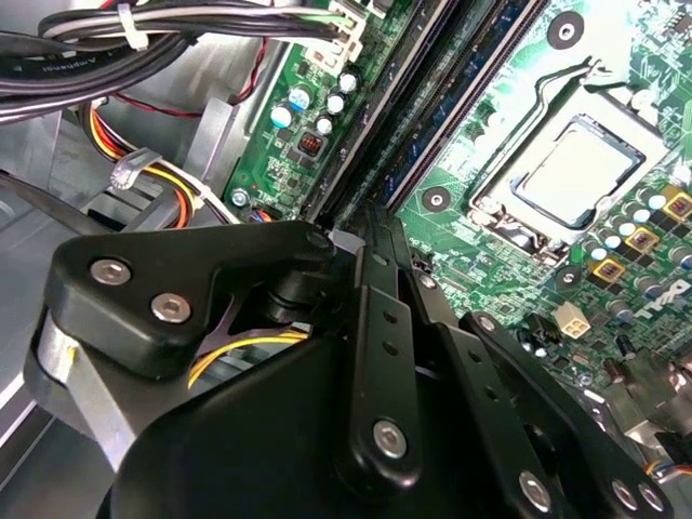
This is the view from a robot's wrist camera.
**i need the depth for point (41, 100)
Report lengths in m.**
0.110m

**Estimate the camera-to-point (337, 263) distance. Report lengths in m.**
0.120m

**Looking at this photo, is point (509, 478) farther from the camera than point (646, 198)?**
No

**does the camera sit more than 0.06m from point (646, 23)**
Yes

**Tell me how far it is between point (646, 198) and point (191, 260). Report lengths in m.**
0.176m

